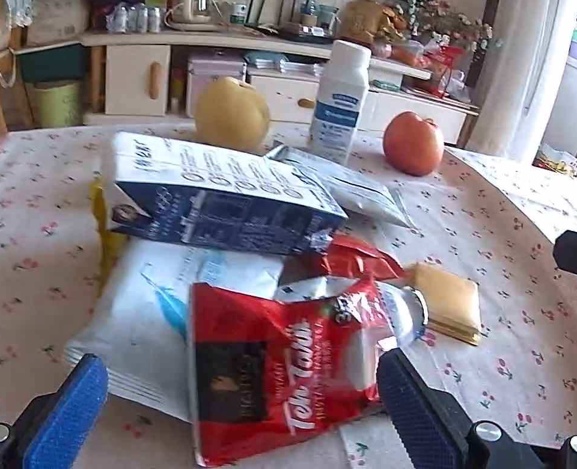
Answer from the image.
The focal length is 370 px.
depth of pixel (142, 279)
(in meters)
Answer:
Measured from the camera, pixel (142, 279) is 0.158 meters away.
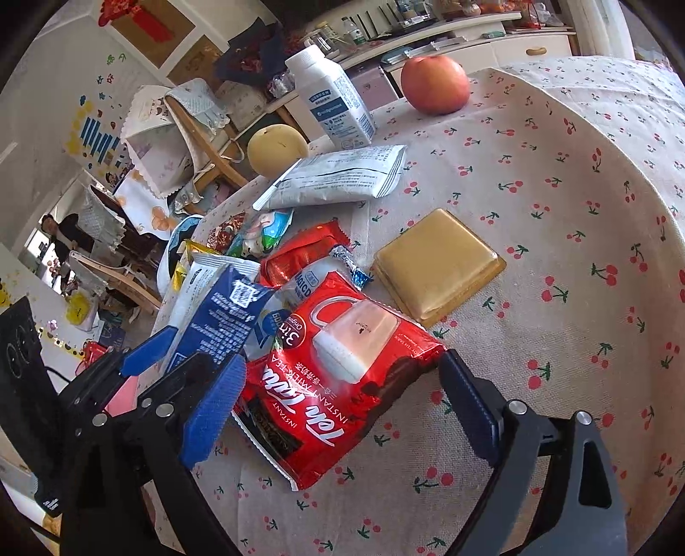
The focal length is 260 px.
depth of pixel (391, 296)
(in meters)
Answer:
Measured from the camera, pixel (391, 296) is 0.154 meters away.
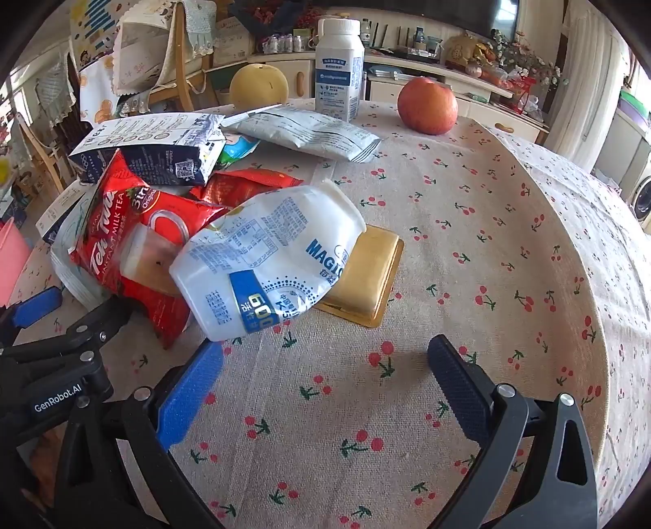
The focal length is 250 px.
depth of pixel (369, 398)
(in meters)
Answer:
Measured from the camera, pixel (369, 398) is 0.100 meters away.
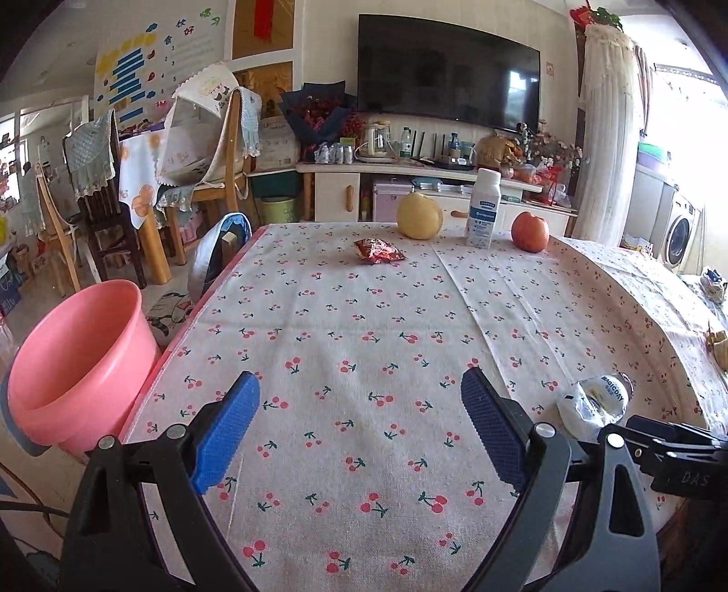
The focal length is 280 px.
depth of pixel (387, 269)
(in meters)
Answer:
Measured from the camera, pixel (387, 269) is 0.370 meters away.
